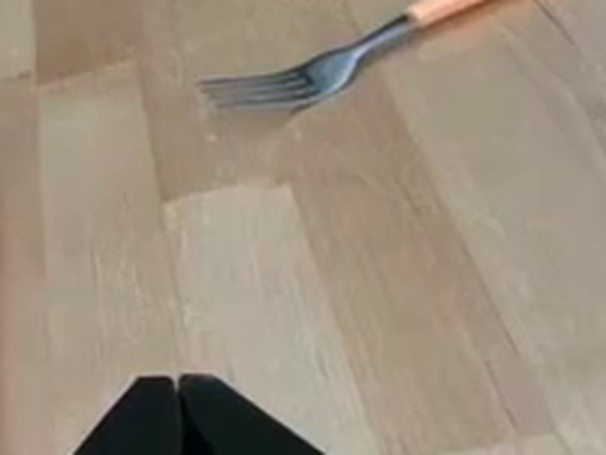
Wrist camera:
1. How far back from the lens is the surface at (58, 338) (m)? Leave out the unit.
0.33
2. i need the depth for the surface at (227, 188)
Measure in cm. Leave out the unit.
37
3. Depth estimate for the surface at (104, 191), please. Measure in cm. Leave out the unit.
38
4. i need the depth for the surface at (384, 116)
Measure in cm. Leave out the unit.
39
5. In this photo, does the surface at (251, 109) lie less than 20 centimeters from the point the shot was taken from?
no
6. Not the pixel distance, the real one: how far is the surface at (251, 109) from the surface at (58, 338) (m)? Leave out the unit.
0.13
